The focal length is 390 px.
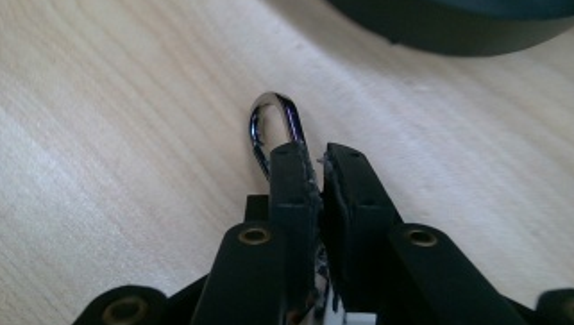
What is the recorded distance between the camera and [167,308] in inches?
2.42

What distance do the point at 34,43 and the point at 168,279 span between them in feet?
0.296

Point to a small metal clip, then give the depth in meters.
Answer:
[274,127], 0.132 meters

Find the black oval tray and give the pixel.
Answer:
(478, 9)

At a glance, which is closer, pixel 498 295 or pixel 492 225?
pixel 498 295

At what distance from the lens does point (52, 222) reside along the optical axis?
4.77 inches

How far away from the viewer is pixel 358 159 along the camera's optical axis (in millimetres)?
95

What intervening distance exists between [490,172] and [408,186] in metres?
0.030

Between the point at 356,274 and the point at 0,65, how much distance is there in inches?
5.11

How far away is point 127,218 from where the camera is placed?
4.86 inches

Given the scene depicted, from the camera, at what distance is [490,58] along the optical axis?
0.141 metres

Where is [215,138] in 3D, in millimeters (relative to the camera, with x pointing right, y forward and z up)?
(-24, 129, 8)

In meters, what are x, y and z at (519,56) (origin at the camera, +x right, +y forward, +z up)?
(0.085, 0.142, 0.039)

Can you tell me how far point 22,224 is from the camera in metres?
0.120

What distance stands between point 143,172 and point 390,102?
8.7cm

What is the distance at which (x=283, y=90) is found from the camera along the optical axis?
13.3 cm

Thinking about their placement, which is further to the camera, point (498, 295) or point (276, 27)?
point (276, 27)

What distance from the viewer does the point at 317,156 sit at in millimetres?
132
